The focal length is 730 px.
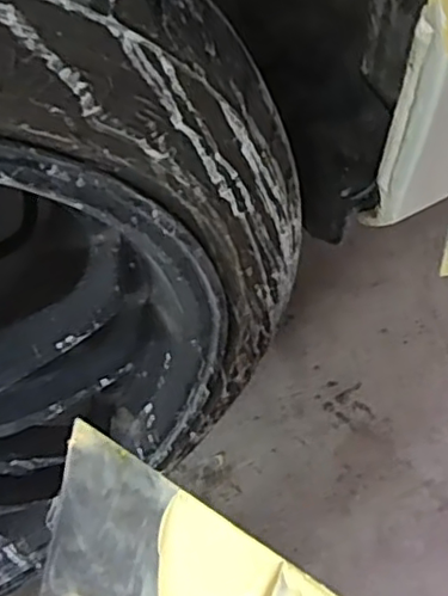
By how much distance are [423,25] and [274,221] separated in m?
0.115

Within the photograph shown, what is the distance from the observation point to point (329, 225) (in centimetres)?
54.1

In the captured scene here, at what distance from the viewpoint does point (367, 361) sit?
0.730m

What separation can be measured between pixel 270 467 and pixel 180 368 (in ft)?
0.799

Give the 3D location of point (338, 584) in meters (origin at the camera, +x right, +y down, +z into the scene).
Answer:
(0.101, 0.252, 0.618)

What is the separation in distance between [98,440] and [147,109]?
4.88 inches

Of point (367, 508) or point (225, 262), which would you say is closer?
point (225, 262)

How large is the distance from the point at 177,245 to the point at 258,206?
47 mm

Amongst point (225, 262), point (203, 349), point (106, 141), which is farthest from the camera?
point (203, 349)

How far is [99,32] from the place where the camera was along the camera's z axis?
248mm

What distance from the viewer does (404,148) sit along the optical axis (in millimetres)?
416

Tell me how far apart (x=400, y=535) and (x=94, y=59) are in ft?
1.747

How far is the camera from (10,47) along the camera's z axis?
230 millimetres

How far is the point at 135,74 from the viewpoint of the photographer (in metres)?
0.265

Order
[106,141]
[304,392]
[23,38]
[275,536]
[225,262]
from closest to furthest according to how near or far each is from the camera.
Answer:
[23,38]
[106,141]
[225,262]
[275,536]
[304,392]

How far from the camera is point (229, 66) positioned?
0.998 ft

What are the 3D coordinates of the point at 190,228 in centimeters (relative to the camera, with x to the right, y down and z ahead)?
(-1.5, -3.2, 34.4)

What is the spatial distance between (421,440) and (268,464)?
0.494 feet

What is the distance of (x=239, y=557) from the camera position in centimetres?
24.8

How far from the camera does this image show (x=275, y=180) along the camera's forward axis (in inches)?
14.32

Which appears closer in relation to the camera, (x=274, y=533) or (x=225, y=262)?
(x=225, y=262)

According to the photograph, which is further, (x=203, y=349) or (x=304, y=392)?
(x=304, y=392)

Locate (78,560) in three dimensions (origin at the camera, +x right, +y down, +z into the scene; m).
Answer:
(-0.058, 0.104, 0.284)
